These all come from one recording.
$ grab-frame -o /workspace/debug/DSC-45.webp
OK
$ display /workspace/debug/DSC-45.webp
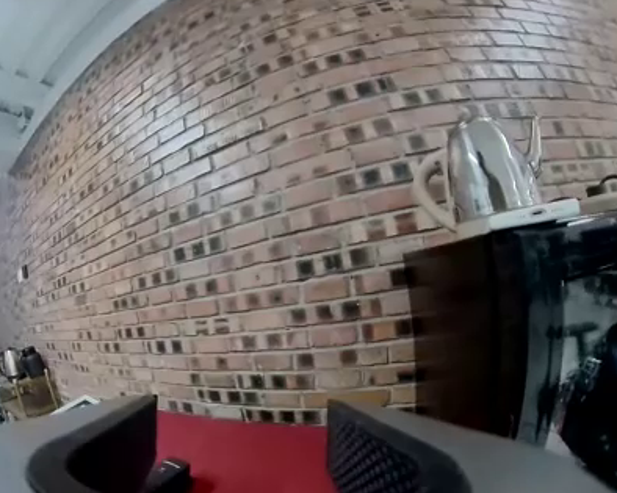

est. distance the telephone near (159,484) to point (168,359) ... 56.9 centimeters
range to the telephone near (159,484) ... 16.6 centimeters
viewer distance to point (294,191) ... 61.2 centimeters
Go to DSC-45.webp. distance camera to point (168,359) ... 64.7 centimeters
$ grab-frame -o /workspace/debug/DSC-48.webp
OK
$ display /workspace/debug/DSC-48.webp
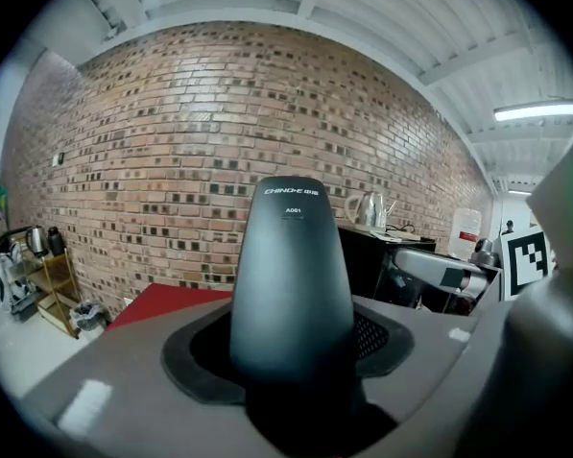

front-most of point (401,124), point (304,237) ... Point (304,237)
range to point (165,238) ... 62.7 centimeters
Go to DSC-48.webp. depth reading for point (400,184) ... 87.2 centimeters
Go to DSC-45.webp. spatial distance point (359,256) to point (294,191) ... 22.3 centimeters
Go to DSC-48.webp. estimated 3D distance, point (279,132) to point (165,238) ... 80.2 centimeters
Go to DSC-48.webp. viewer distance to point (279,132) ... 65.4 centimeters
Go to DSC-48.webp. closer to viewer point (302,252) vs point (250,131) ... Point (302,252)
